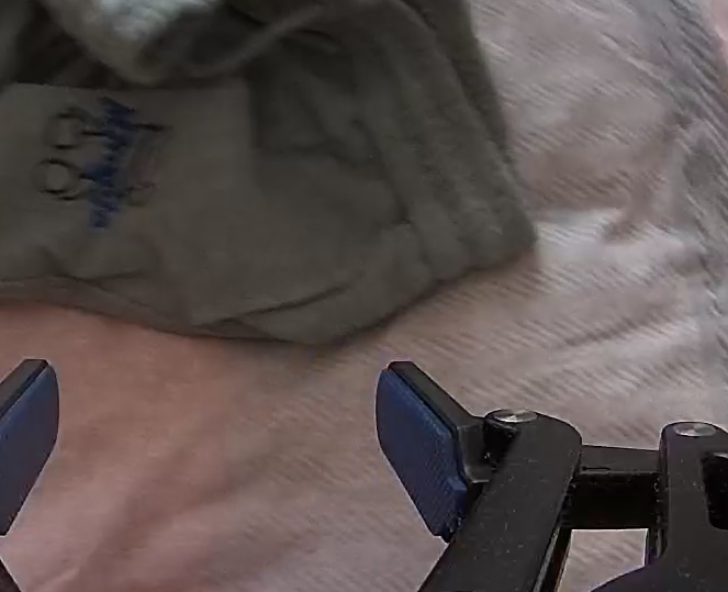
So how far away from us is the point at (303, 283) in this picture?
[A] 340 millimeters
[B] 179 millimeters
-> A
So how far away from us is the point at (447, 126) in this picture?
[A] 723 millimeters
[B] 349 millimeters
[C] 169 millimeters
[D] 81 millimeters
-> B
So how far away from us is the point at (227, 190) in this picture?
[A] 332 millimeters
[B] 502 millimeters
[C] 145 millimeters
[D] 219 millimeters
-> A
